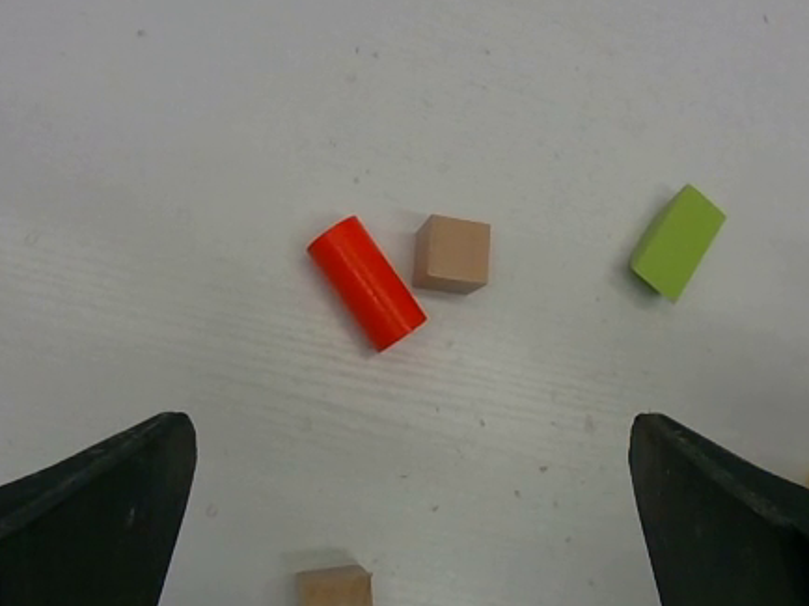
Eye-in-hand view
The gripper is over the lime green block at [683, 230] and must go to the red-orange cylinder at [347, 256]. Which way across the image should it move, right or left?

left

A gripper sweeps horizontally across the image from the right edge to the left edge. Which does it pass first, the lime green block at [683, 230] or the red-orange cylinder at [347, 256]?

the lime green block

